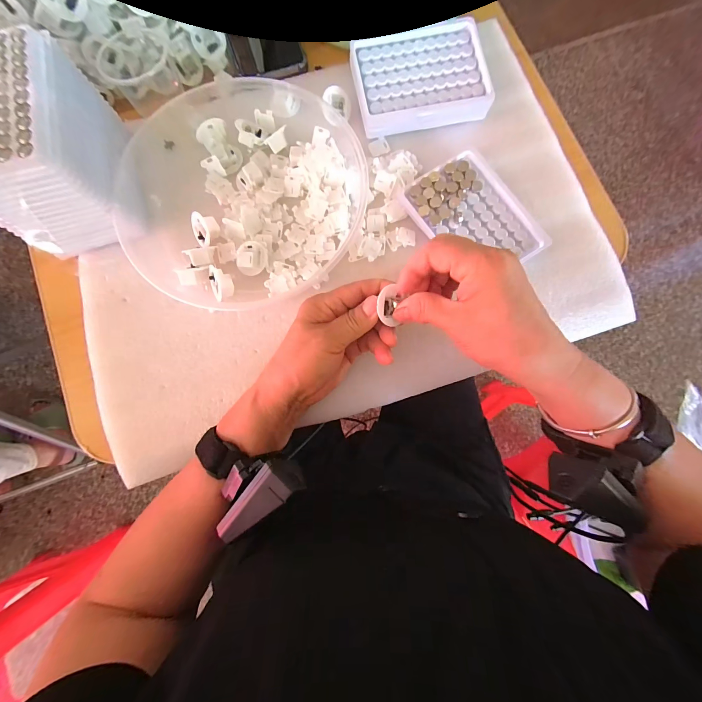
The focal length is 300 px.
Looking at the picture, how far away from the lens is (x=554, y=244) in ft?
0.98

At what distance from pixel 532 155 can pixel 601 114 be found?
4.366ft

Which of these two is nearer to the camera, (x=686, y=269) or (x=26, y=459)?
(x=26, y=459)

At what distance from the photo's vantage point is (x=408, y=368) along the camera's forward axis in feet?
0.97

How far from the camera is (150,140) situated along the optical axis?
0.31 metres

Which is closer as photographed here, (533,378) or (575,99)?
(533,378)

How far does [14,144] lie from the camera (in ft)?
0.73

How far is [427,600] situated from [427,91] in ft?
1.82

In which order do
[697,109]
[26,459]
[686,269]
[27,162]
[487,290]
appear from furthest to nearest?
[697,109] → [686,269] → [26,459] → [27,162] → [487,290]

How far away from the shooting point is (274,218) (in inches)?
12.06

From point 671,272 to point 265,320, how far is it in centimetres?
144.0

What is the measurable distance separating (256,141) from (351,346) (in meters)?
0.24

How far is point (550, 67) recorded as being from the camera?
119.7cm

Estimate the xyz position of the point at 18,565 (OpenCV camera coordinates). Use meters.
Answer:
(-1.034, 0.665, 0.940)

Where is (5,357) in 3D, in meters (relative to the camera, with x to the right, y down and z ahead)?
(-1.132, 0.020, 0.993)

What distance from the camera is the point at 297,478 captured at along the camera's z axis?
0.749 feet

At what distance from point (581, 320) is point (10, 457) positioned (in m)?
1.23

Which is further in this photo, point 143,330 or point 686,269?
point 686,269

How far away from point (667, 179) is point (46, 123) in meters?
1.73

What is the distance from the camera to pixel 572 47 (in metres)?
1.21

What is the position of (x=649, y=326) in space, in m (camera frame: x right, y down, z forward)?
(1.008, -0.084, 1.024)

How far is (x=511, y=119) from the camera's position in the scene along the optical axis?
0.33m

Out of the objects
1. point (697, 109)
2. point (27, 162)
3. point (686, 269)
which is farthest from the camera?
point (697, 109)
